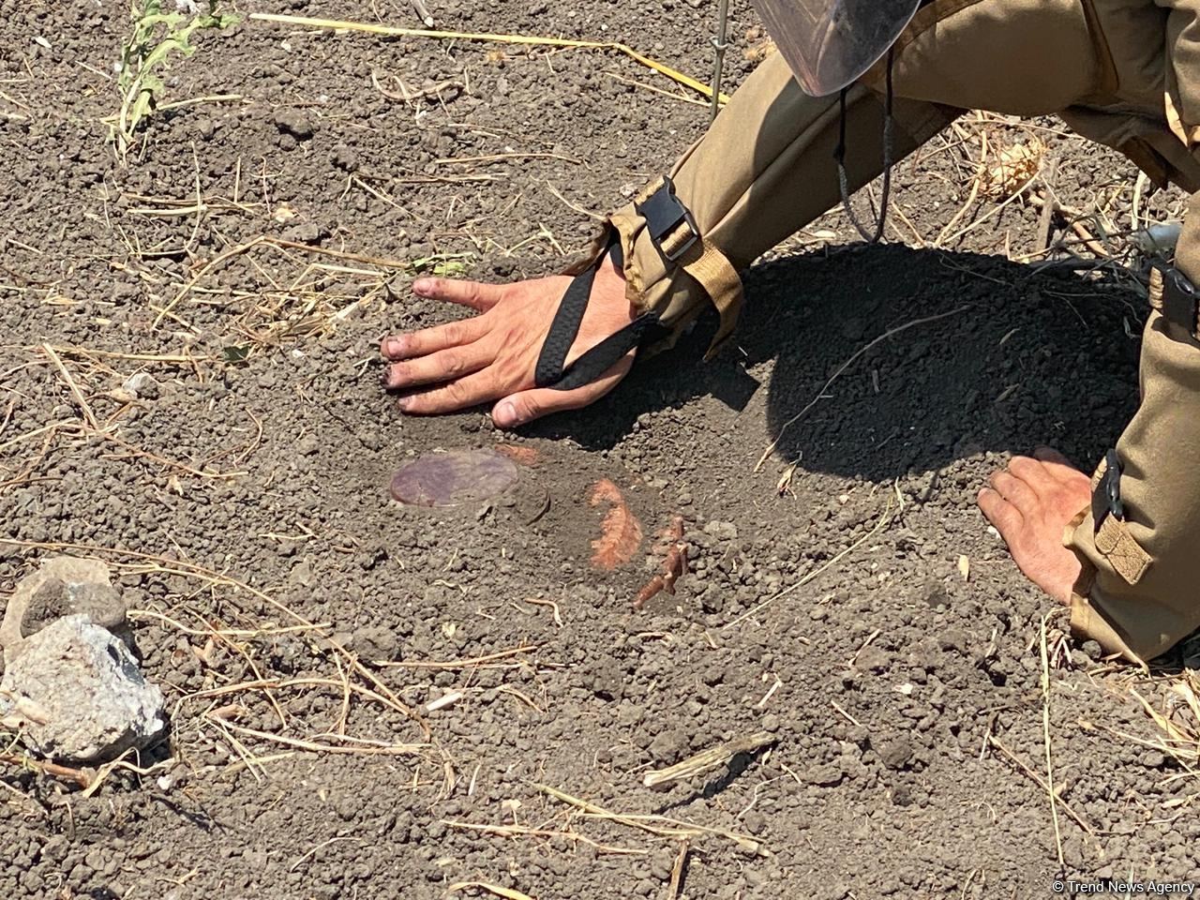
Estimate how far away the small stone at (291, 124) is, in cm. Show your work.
Edges: (274, 113), (315, 132)
True span ≈ 10.1 cm
Apparent span = √((315 − 274)² + (132 − 113)²) = 45 px
Focal length ≈ 1360 px
Depth = focal length × true span ÷ apparent span = 1360 × 10.1 ÷ 45 = 305.2 cm
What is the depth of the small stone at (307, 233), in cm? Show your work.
Edges: (283, 230), (326, 236)
True span ≈ 9.1 cm
Apparent span = √((326 − 283)² + (236 − 230)²) = 43 px
Depth = focal length × true span ÷ apparent span = 1360 × 9.1 ÷ 43 = 287.8 cm
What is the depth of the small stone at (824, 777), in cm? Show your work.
Edges: (805, 776), (843, 776)
True span ≈ 5.8 cm
Apparent span = 843 − 805 = 38 px
Depth = focal length × true span ÷ apparent span = 1360 × 5.8 ÷ 38 = 207.6 cm
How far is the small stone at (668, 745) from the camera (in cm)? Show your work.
Edges: (647, 750), (690, 750)
True span ≈ 6.5 cm
Apparent span = 690 − 647 = 43 px
Depth = focal length × true span ÷ apparent span = 1360 × 6.5 ÷ 43 = 205.6 cm
